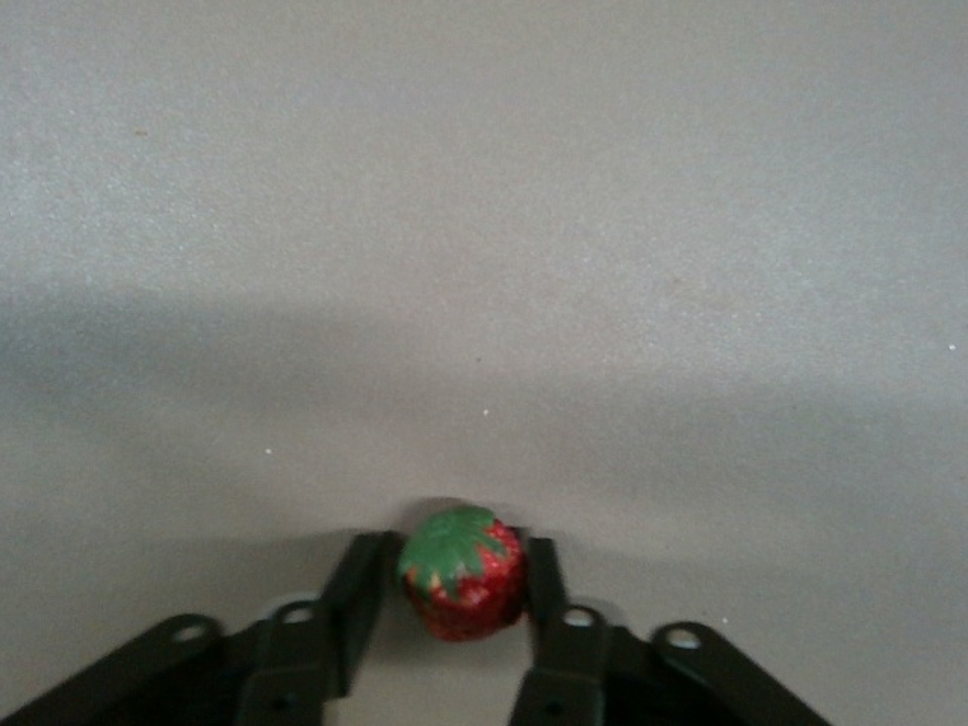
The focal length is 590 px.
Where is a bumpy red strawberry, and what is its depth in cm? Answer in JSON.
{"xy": [462, 567], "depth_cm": 13.6}
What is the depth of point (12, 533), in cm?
14.6
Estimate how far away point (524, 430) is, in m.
0.158
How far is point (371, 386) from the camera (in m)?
0.152
